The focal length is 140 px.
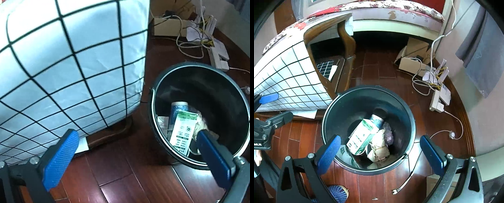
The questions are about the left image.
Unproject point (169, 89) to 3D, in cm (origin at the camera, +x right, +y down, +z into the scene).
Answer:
(11.6, -2.9, 34.9)

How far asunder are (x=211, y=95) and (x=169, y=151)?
235 millimetres

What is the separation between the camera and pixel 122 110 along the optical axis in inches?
10.20

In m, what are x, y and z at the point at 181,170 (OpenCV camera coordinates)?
(0.178, 0.230, 0.395)

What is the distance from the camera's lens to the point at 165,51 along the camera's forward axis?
653 mm

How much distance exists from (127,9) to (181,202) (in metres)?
0.504

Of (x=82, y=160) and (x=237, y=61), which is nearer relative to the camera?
(x=82, y=160)

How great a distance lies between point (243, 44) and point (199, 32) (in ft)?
0.930

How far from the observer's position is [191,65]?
0.949ft

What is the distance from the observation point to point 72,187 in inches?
15.10

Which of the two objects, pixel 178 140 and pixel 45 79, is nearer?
pixel 45 79

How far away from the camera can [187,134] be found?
31.9cm

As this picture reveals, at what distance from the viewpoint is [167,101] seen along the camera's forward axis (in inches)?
15.74

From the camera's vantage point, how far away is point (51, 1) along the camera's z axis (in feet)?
0.251

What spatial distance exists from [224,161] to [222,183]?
0.047ft

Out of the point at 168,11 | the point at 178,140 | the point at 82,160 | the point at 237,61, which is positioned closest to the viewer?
the point at 178,140

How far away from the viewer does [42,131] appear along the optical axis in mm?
193

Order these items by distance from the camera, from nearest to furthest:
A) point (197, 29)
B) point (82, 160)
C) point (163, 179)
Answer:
1. point (163, 179)
2. point (82, 160)
3. point (197, 29)

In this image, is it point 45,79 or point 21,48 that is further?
point 45,79

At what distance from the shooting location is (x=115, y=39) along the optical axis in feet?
0.397

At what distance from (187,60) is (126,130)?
47.1 cm

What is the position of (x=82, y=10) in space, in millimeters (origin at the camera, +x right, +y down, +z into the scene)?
(-33, -66, 85)

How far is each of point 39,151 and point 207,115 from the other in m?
0.469
